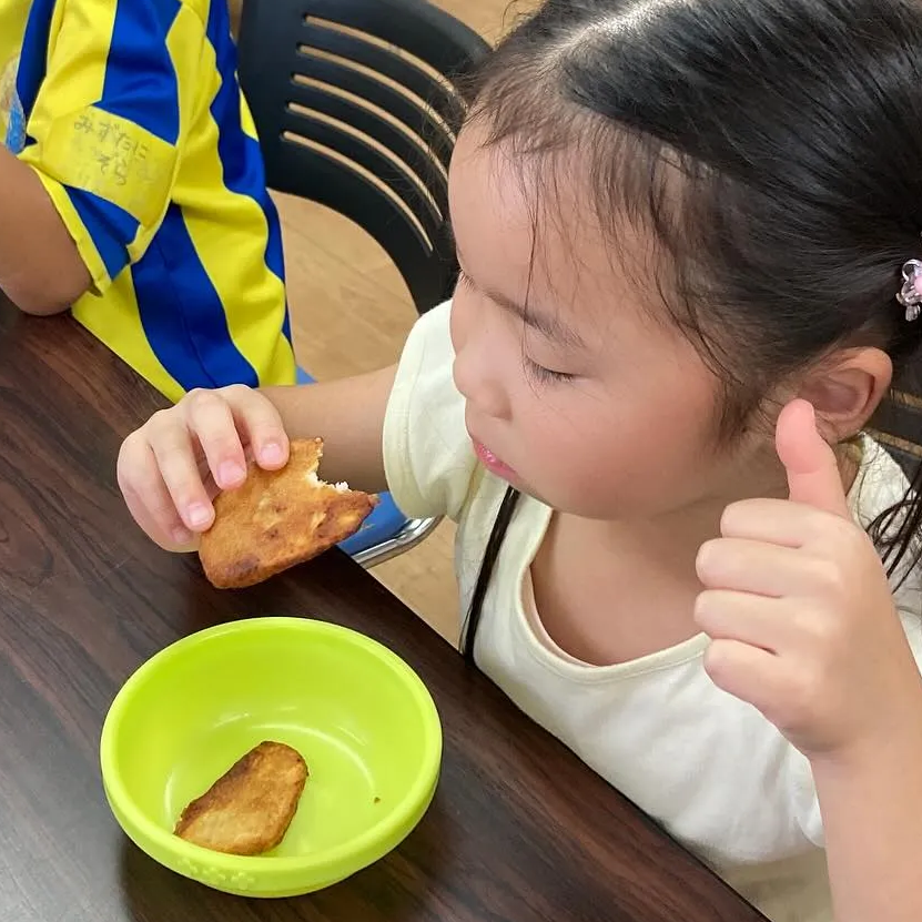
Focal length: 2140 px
depth of the green plastic bowl at (290, 707)
Roughly is fine. -> About 0.87 m.
What's the camera's distance to pixel (610, 83)? Roughly is fine. -> About 0.81 m.
From this vantage point, how far off is pixel (859, 104)? Roughly is fine. -> About 0.79 m.
What's the depth of pixel (646, 447) in this frame? Roughly is fine. -> About 0.81 m.
Are the camera and pixel (424, 909) separated by more than 1 m? -> No.
Taking depth into account, what's the distance between the green plastic bowl at (290, 707) and pixel (859, 104)? Roughly is fine. -> About 0.33 m.
Please estimate how far pixel (424, 909) lies from pixel (610, 83). Roughly is fine. -> About 0.31 m.
